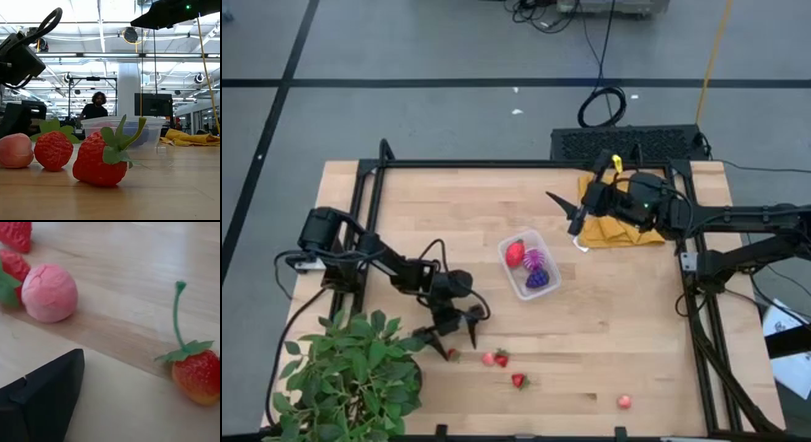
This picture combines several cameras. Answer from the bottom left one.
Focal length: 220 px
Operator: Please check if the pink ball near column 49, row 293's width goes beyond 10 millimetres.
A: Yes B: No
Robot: A
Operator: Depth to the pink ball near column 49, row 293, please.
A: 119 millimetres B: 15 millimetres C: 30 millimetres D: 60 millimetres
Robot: A
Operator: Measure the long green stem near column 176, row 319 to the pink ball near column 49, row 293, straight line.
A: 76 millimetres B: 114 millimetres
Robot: A
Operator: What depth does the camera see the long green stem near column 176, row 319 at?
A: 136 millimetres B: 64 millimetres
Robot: A
